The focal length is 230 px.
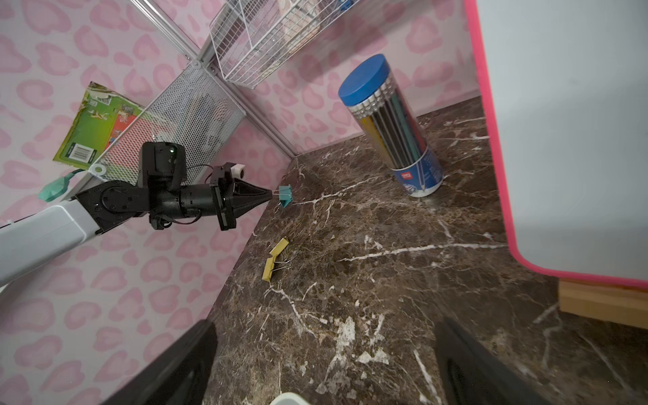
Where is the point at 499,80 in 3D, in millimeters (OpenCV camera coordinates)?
(116, -75, 148)

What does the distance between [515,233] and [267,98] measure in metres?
0.709

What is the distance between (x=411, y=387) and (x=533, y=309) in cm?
14.7

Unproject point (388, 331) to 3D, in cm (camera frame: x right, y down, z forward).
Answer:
(8.8, 15.8, 29.9)

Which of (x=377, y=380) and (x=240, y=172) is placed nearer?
(x=377, y=380)

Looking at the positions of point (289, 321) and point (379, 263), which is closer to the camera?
point (379, 263)

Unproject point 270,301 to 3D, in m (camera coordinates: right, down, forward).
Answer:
(-0.112, 0.200, 0.495)

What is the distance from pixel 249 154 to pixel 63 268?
52.2cm

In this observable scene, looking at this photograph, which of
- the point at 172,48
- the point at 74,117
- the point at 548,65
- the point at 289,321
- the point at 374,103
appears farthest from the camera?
the point at 172,48

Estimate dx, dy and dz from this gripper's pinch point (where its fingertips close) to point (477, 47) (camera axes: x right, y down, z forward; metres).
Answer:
(0.100, -0.144, 0.050)

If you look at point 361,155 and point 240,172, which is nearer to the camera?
point 240,172

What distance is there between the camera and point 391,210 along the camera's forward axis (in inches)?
16.06

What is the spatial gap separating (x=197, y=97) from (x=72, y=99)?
0.260 meters

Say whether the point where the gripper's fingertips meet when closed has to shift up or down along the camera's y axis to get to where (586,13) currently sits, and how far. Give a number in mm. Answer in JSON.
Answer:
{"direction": "up", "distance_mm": 141}

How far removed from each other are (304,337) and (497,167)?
0.357 m

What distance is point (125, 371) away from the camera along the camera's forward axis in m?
0.564

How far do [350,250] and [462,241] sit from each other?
7.17 inches

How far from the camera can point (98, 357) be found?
53.4cm

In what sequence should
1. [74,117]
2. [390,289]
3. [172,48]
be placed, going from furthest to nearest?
1. [172,48]
2. [74,117]
3. [390,289]

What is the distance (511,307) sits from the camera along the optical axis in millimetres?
233

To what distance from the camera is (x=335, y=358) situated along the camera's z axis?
32.6 cm

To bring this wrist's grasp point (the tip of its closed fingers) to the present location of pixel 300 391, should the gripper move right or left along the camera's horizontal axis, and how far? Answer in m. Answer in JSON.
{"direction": "left", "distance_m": 0.032}

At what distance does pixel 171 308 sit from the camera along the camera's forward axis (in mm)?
635

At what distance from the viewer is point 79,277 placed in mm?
518

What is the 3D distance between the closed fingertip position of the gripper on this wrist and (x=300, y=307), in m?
0.357

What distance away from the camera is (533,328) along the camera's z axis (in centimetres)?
21.5

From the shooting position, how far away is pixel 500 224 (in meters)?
0.281
